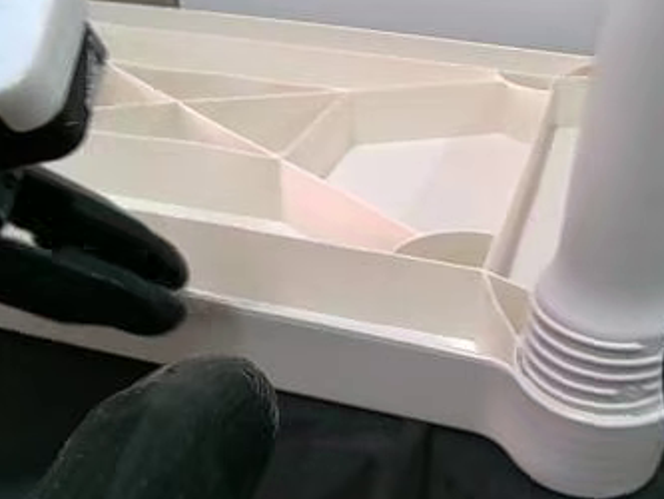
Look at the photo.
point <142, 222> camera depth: 271 millimeters
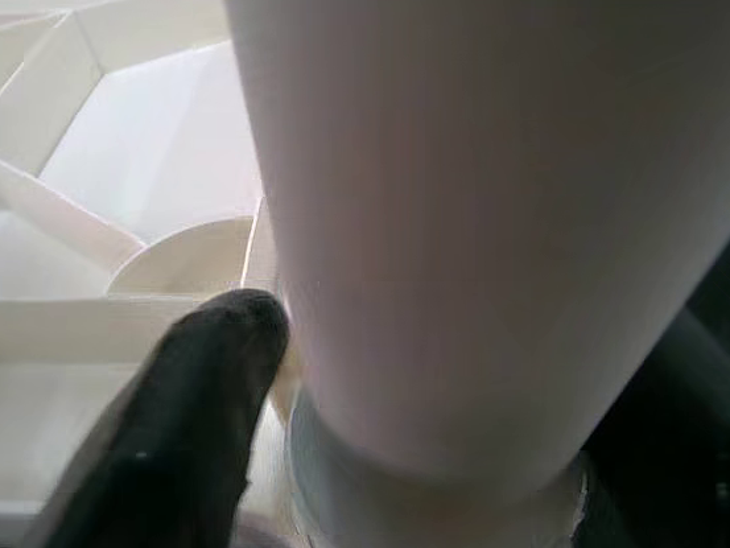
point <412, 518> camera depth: 73 millimeters
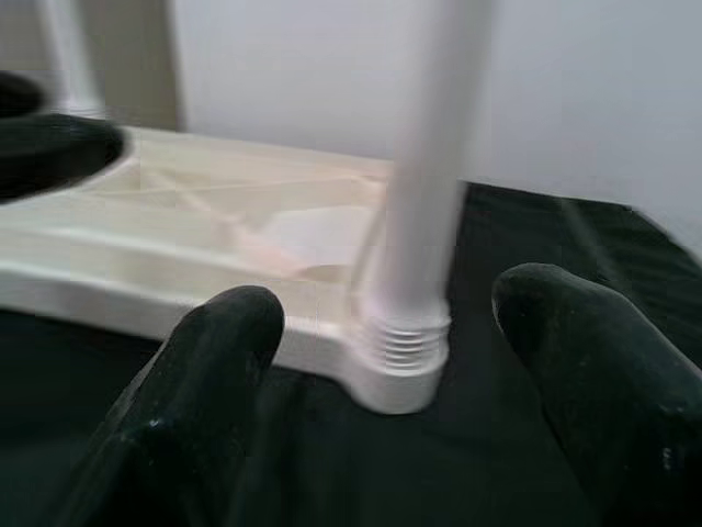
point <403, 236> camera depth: 187 millimeters
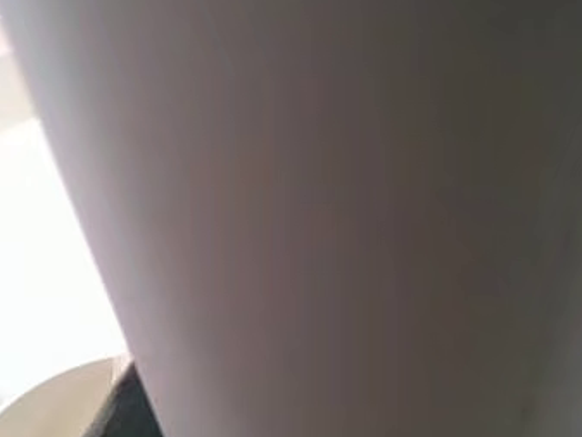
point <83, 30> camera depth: 46 millimeters
